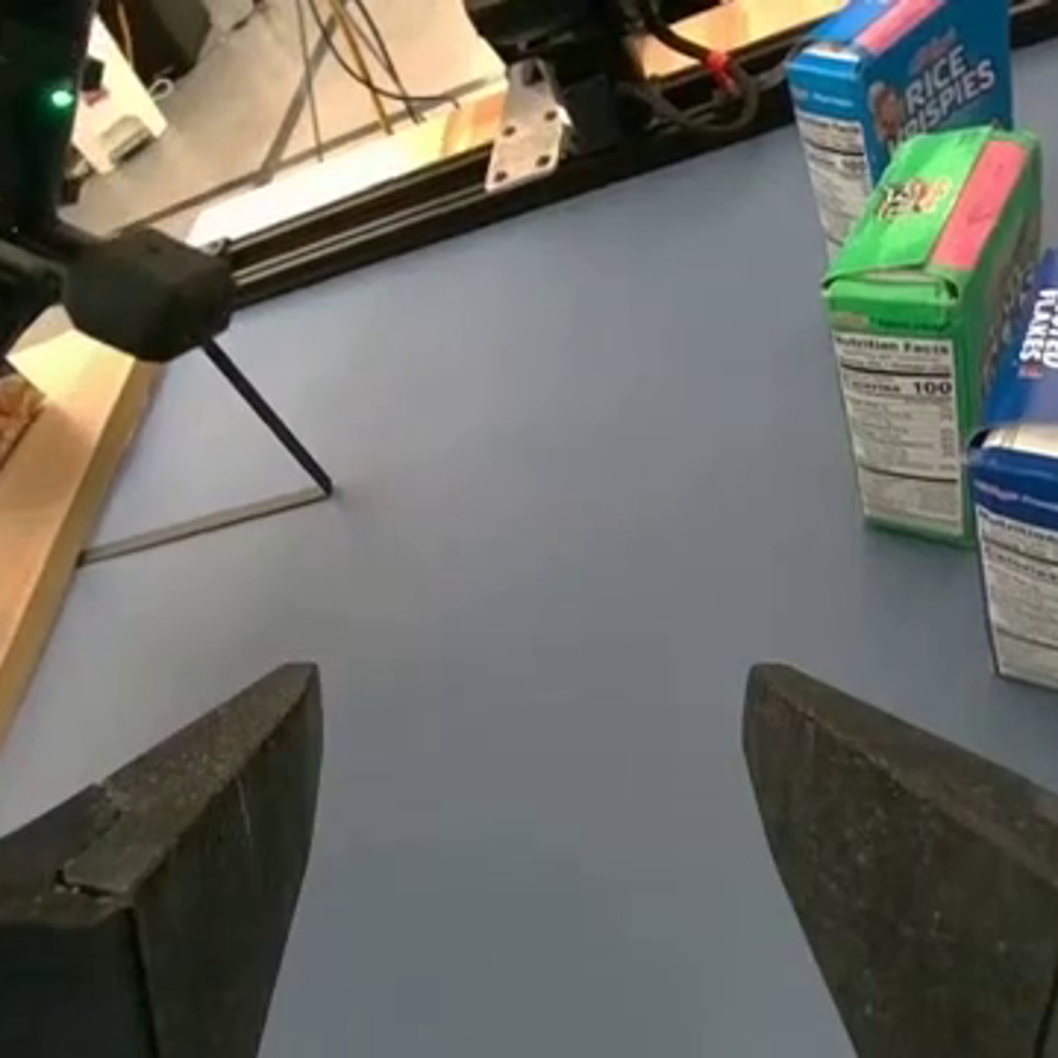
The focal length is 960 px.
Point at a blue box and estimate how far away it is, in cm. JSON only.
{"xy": [900, 63], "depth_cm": 34.9}
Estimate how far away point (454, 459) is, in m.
0.50
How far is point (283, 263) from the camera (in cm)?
69.3
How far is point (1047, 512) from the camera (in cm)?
22.6
